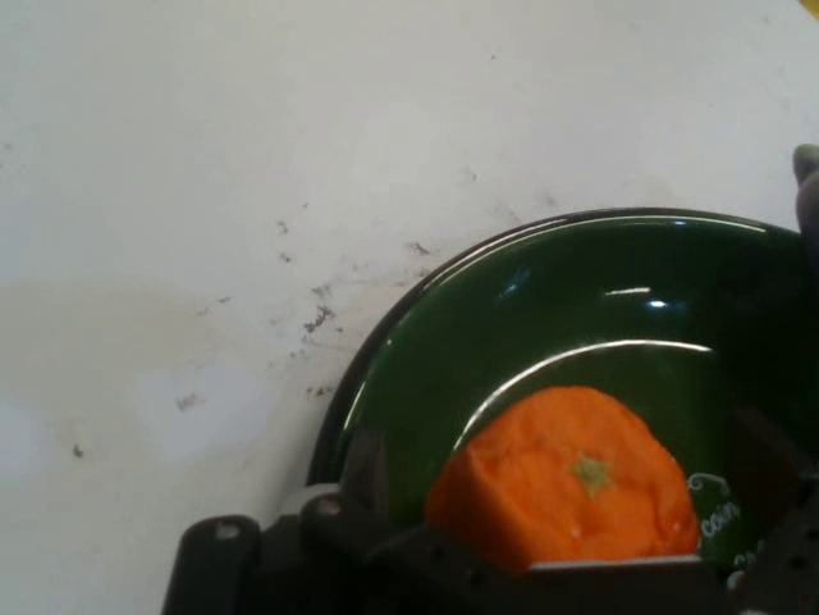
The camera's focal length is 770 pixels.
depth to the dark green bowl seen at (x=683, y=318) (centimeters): 27
